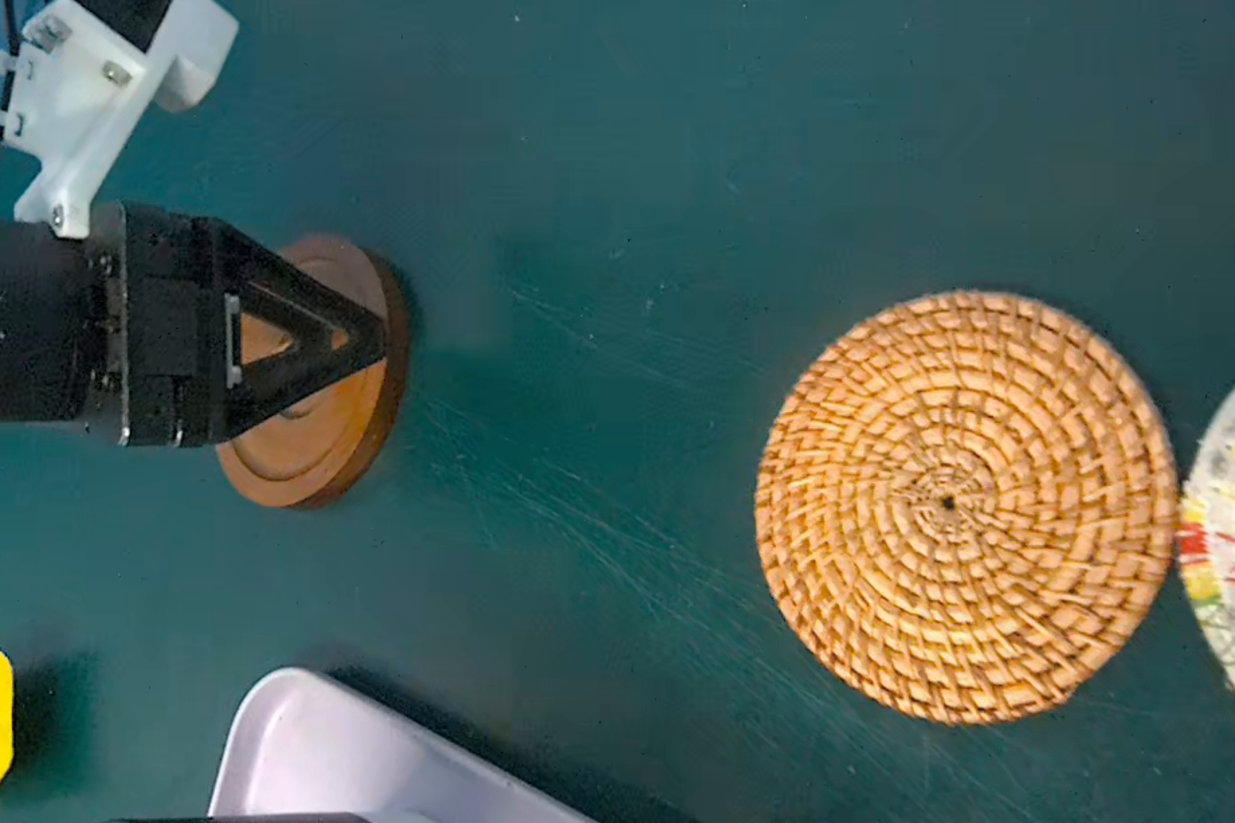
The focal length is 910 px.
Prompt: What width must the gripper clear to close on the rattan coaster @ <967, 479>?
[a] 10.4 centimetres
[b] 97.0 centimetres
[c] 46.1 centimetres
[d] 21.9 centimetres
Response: a

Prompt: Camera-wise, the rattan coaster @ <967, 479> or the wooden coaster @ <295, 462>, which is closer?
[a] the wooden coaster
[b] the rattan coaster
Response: b

